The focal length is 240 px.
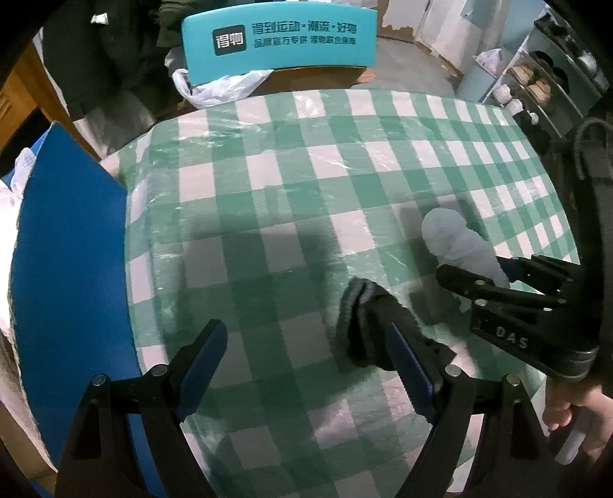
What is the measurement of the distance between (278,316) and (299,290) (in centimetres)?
2.4

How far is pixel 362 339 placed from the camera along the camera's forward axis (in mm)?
140

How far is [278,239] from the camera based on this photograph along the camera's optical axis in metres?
0.174

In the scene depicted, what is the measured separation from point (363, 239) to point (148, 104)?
0.744 metres

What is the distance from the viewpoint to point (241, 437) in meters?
0.124

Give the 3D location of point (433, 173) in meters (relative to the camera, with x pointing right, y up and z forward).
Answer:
(0.138, 0.091, 0.214)

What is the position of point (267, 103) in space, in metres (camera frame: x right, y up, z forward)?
(-0.037, 0.152, 0.193)

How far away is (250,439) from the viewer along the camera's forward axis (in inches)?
4.89

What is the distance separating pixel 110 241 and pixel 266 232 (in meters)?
0.130

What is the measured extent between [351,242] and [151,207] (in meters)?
0.164

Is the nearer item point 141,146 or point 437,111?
point 141,146

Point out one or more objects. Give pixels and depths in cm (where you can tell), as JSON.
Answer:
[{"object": "dark rolled sock", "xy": [364, 322], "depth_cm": 14.4}, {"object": "white plastic bag", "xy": [218, 88], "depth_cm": 29.3}, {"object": "blue board", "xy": [73, 268]}, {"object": "shoe rack", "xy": [536, 77]}]

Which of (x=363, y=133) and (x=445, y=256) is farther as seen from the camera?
(x=363, y=133)

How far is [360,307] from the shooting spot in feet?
0.504

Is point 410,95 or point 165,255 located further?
point 410,95

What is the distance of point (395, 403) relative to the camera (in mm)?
148

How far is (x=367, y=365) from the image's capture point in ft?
0.512

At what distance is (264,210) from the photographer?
0.584 feet
